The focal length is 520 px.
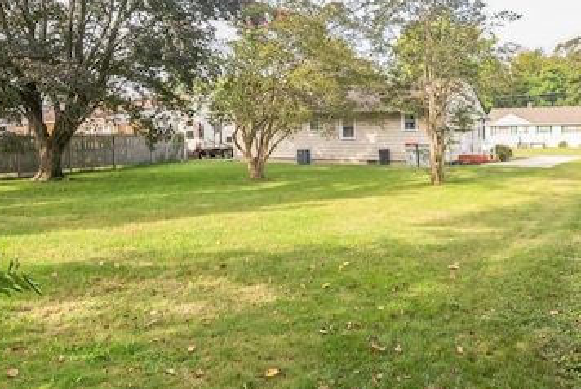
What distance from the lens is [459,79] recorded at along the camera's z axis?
49.7 ft

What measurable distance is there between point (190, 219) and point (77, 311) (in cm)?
478

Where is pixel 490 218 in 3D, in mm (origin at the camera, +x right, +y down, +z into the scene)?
(3650, 414, 9408)

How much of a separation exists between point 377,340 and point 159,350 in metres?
1.67

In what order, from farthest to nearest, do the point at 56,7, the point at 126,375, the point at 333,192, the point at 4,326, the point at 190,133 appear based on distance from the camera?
the point at 190,133
the point at 56,7
the point at 333,192
the point at 4,326
the point at 126,375

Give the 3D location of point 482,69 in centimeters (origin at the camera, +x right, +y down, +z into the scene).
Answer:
(571, -370, 1487)

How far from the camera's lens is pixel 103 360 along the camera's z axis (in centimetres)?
403

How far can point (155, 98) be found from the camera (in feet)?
59.8

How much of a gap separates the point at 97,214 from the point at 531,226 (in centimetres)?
798

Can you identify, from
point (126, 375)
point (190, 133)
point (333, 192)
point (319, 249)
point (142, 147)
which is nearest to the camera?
point (126, 375)

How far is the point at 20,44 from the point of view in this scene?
14312 millimetres

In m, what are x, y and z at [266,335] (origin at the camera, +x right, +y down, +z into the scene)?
(-0.18, 1.11, 4.36)

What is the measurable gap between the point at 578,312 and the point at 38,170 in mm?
18564

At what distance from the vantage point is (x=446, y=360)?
380cm

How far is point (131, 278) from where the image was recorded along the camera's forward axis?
607 cm

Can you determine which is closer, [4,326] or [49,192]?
[4,326]

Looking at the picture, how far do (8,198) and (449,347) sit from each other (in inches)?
481

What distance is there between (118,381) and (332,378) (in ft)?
4.64

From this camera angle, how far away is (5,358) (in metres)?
4.08

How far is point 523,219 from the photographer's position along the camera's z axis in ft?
30.1

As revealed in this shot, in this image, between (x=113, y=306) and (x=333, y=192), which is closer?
(x=113, y=306)

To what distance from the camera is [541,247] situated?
7045mm

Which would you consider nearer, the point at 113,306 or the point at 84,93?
the point at 113,306
